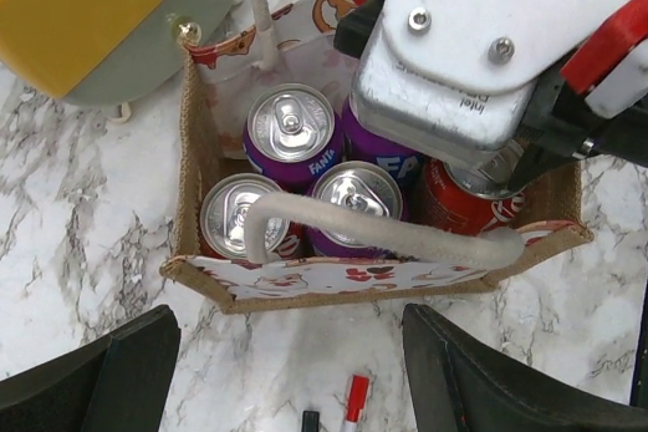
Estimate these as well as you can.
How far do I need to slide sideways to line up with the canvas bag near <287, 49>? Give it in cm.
left 0.7 centimeters
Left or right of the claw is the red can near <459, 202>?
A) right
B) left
A)
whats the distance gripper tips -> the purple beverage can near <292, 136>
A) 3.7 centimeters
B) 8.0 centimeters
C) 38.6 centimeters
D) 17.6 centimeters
D)
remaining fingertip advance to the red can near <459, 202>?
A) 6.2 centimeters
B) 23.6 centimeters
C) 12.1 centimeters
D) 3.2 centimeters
C)
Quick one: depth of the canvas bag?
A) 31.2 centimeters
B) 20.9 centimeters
A)
